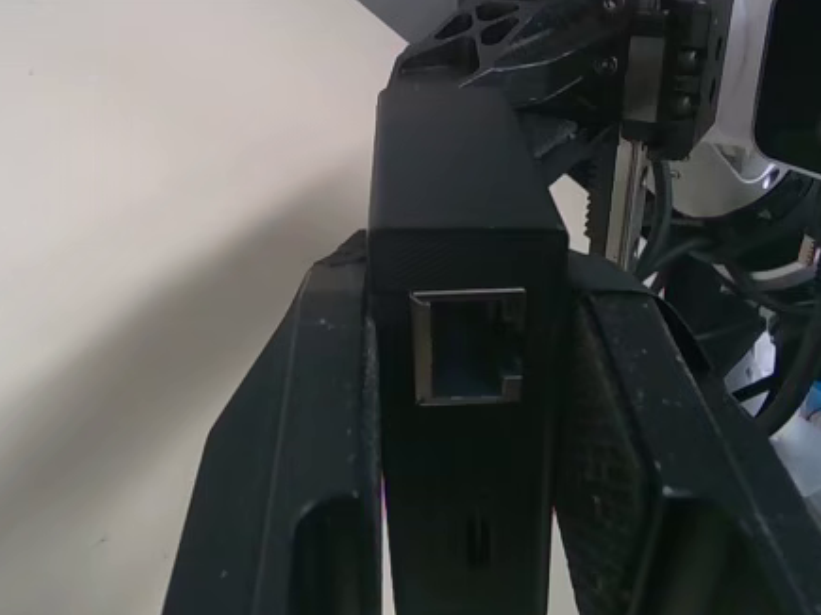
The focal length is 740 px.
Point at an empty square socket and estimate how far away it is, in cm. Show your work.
Location: (463, 342)
Edges: (467, 289), (472, 404)
Span in the image = sqrt((472 - 467)**2 + (404 - 289)**2) = 115 px
Actual span ~ 1.2 cm
Depth = focal length * actual span / span in the image = 740 * 1.2 / 115 = 7.7 cm
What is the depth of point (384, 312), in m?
0.074
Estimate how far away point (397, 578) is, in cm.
8.5
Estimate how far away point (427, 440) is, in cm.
7.8
